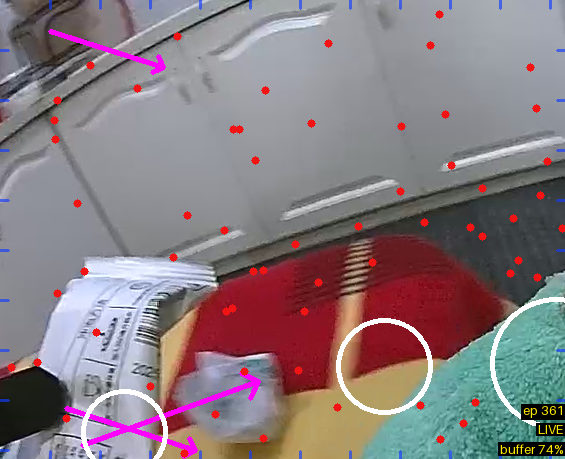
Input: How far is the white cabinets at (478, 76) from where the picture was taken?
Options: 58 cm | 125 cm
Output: 125 cm
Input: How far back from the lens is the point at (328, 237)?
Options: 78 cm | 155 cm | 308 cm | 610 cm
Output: 155 cm
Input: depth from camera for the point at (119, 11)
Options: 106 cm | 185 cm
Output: 185 cm
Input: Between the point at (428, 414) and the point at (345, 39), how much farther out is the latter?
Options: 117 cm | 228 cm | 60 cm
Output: 117 cm
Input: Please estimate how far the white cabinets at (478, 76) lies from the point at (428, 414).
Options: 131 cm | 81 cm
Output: 131 cm
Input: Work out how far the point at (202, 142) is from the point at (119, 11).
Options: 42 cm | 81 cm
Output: 81 cm
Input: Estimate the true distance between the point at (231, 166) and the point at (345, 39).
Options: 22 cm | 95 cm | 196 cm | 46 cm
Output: 46 cm
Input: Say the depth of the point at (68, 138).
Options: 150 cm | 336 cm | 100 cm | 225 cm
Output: 150 cm
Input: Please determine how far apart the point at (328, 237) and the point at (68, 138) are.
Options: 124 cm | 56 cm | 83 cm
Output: 83 cm
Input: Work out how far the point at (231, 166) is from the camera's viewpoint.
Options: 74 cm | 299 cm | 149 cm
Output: 149 cm
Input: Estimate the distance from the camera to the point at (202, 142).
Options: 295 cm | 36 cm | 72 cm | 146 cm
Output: 146 cm
